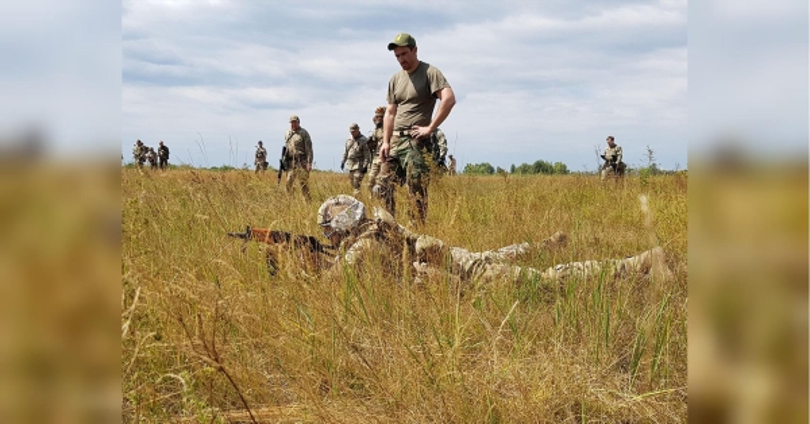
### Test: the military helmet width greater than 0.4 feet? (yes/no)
Yes

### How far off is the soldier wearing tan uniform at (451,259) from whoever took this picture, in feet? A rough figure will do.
12 feet

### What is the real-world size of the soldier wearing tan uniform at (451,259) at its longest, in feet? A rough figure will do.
7 feet

